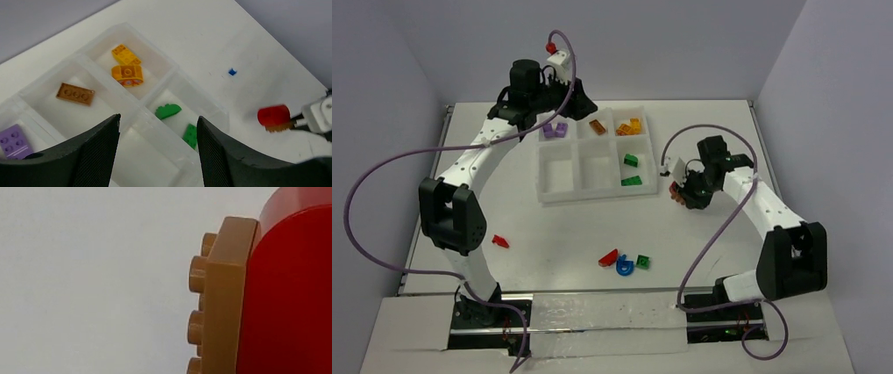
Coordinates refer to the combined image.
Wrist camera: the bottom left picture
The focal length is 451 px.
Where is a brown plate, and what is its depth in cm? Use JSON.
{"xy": [224, 304], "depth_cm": 11.6}
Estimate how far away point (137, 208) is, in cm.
21.0
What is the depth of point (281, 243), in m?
0.105
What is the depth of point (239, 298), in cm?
11.5
